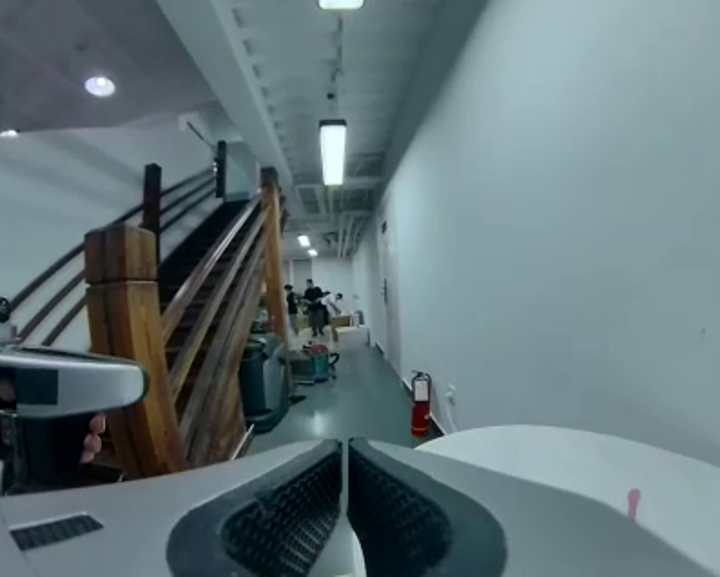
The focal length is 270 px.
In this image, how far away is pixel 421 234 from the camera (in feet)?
6.751

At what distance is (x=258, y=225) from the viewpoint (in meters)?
2.249

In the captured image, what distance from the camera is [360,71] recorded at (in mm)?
1750

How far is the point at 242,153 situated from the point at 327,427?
5507 mm

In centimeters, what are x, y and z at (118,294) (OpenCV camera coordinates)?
(-65.0, 0.7, 59.7)

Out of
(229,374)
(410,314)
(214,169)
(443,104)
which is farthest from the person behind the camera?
(214,169)

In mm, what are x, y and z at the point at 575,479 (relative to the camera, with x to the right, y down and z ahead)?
(364, 310, 328)

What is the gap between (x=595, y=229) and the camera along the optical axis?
0.581 meters

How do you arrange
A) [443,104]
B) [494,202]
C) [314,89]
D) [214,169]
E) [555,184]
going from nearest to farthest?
[555,184] → [494,202] → [443,104] → [314,89] → [214,169]

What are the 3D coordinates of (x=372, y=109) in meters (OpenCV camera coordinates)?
(0.122, -1.611, 2.266)

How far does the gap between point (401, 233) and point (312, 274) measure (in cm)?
315.8

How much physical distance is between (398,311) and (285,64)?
8.181 ft

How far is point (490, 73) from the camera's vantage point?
92.5cm

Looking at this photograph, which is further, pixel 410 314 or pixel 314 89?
pixel 410 314

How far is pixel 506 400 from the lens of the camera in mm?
996

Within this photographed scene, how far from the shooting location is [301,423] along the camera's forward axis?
213.2 cm

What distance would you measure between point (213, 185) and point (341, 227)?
95.96 inches

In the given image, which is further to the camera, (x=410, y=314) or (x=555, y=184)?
(x=410, y=314)

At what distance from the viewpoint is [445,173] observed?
1520 mm

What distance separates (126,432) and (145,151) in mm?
3327

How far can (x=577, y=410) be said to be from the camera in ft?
2.048

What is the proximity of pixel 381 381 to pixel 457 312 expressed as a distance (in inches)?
75.16

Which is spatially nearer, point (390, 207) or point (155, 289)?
point (155, 289)
